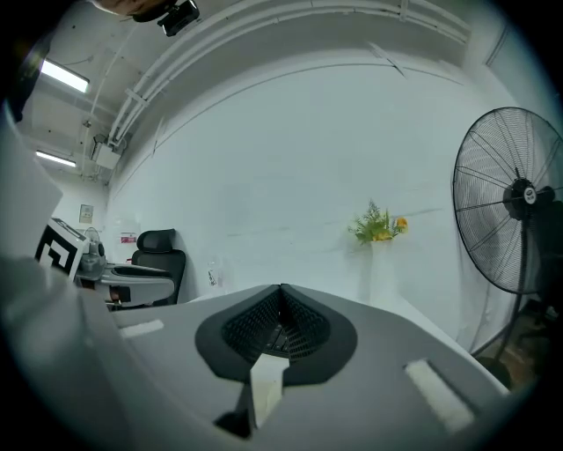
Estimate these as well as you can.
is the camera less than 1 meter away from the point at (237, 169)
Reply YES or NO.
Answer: YES
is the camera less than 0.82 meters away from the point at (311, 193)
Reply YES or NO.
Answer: YES
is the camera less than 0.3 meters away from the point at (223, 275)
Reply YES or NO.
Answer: NO
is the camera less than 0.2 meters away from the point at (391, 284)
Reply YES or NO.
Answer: NO
